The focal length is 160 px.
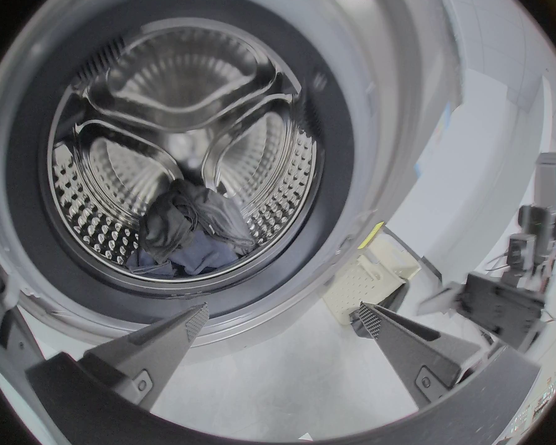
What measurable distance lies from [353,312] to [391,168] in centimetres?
59.9

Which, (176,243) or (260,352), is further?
(260,352)

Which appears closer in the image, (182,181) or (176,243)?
(176,243)

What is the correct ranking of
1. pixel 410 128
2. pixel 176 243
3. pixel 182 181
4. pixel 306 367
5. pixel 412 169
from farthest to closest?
1. pixel 306 367
2. pixel 182 181
3. pixel 176 243
4. pixel 412 169
5. pixel 410 128

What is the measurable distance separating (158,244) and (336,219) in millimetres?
258

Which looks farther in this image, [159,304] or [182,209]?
[182,209]

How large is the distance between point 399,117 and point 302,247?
0.602 ft

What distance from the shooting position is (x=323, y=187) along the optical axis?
170mm

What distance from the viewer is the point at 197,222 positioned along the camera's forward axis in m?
0.283

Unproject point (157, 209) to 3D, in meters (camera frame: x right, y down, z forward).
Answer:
(-0.211, -0.023, 0.244)

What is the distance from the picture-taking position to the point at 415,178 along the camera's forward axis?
191 millimetres

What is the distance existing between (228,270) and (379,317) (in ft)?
0.774

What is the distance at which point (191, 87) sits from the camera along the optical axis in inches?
8.61

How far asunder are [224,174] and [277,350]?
0.564m

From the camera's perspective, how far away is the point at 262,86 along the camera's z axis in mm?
280

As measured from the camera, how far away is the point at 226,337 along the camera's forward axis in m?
0.247

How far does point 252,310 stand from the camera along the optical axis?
218 mm

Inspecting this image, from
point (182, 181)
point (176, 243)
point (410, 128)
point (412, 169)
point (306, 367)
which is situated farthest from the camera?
point (306, 367)

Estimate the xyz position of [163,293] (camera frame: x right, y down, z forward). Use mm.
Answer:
(-168, 104, 195)

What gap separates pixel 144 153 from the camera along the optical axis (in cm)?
25.4

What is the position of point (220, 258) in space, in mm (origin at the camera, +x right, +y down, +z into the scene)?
(-108, 67, 285)

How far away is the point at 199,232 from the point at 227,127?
0.221 metres

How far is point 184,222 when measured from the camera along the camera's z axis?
0.239m
